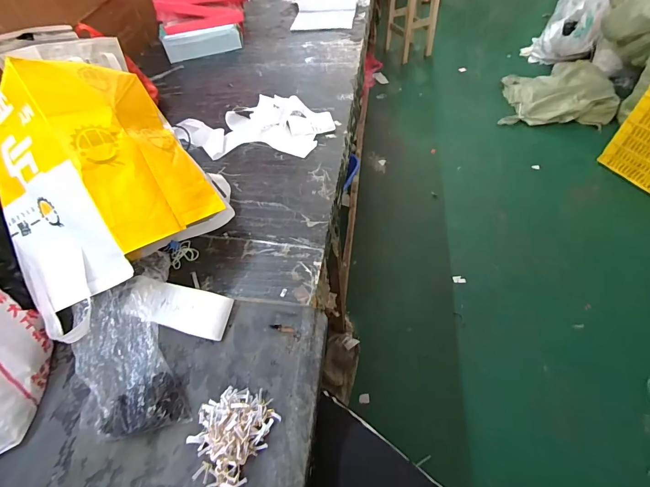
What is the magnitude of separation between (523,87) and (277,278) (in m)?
2.23

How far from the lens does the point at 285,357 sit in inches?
22.65

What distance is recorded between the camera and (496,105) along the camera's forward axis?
82.69 inches

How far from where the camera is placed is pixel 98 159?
1.697 ft

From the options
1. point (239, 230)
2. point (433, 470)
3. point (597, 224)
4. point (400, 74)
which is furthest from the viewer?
point (400, 74)

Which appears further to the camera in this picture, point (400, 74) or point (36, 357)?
point (400, 74)

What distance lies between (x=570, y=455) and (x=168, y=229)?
1372 millimetres

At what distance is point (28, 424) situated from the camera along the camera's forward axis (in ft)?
1.84

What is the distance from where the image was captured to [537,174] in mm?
1700

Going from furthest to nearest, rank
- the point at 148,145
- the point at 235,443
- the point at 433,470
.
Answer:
the point at 433,470
the point at 148,145
the point at 235,443

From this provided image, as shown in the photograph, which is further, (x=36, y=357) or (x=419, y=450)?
(x=419, y=450)

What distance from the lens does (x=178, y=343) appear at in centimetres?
60.9

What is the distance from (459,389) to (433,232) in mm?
641

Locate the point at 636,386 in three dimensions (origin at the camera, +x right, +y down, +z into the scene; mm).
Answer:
(1088, 500, 1165)

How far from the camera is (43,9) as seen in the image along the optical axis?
96.5 cm

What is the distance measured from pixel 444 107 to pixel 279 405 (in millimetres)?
2162

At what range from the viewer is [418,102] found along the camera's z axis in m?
2.21

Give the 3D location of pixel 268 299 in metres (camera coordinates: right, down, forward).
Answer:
(-0.105, 0.105, 0.621)

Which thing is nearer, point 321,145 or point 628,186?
point 321,145

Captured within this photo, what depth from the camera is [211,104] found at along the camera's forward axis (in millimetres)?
1063

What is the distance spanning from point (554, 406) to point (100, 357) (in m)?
1.35

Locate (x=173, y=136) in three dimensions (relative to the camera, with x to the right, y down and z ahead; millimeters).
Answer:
(-290, -204, 638)

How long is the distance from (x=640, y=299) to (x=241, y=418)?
1620 mm
